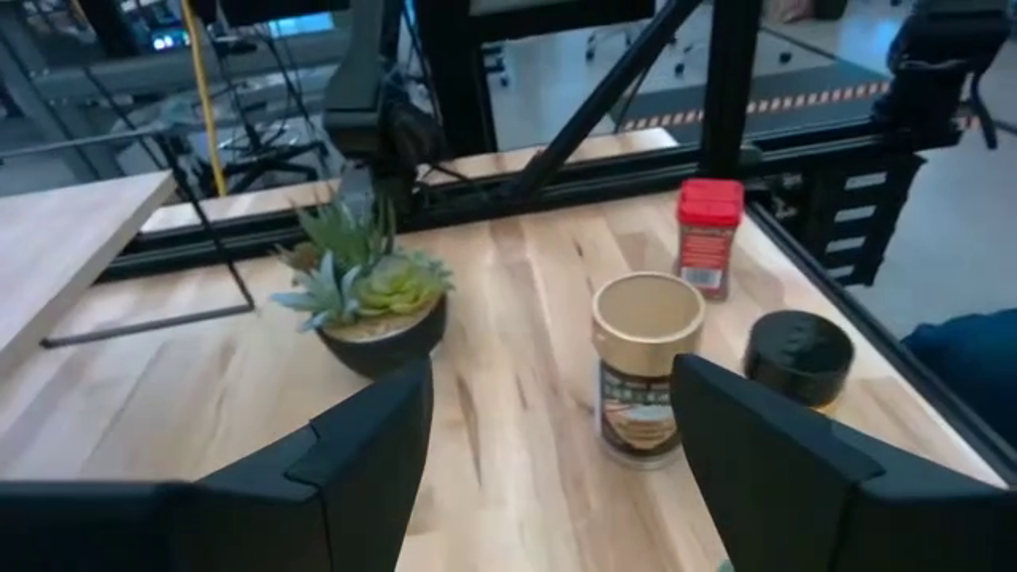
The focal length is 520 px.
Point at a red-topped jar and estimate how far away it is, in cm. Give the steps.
Location: (709, 239)
Edges: (709, 178), (709, 299)
Span in the image = 299 - 178 = 121 px
True span ≈ 9.9 cm
Depth = focal length · true span / span in the image = 520 · 9.9 / 121 = 42.5 cm
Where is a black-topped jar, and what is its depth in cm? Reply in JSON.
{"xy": [801, 358], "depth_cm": 23.0}
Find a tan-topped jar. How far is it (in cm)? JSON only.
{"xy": [647, 390], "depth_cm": 27.1}
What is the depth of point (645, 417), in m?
0.285
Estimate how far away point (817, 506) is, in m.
0.064
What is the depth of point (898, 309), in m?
1.286
